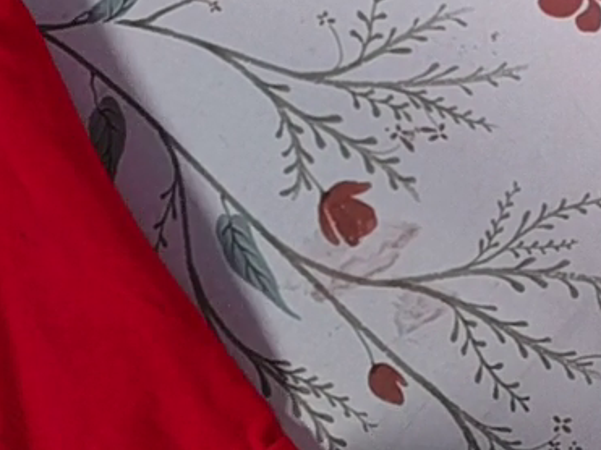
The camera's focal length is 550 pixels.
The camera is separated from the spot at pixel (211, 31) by 10.7 centimetres.
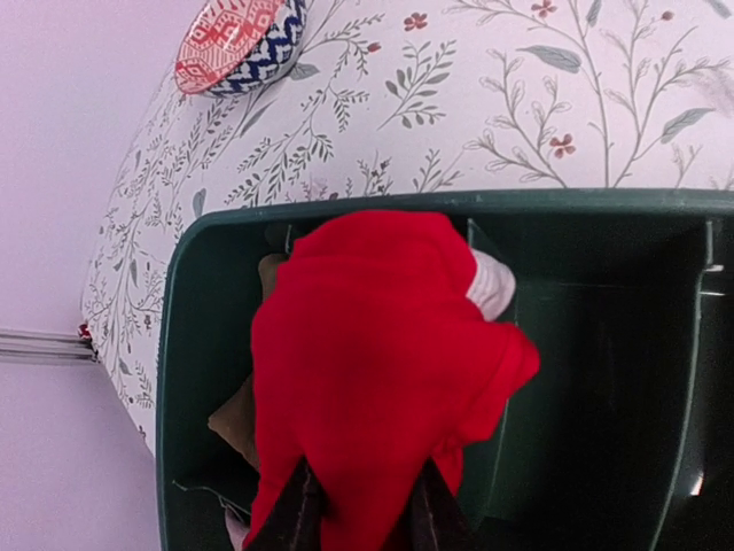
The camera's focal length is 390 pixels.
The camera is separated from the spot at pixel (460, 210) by 9.4 centimetres.
